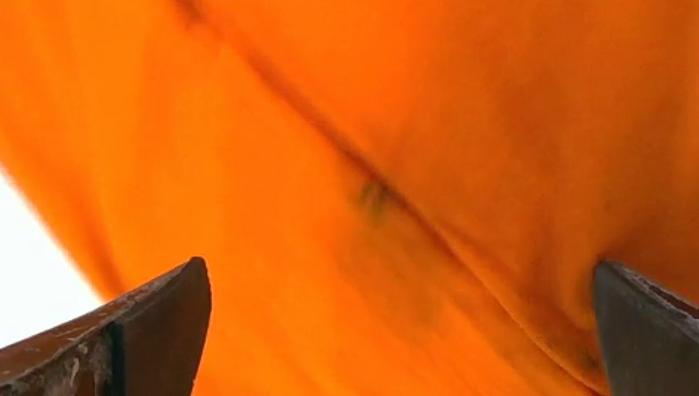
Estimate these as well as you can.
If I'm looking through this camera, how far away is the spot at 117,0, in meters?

about 0.197 meters

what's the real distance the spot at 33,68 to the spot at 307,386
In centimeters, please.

about 14.0 centimeters

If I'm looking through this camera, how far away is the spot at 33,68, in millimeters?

about 226 millimeters

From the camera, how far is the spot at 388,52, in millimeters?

about 158 millimeters

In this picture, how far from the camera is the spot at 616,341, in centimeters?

about 12.9 centimeters

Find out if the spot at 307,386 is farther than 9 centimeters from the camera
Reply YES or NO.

YES

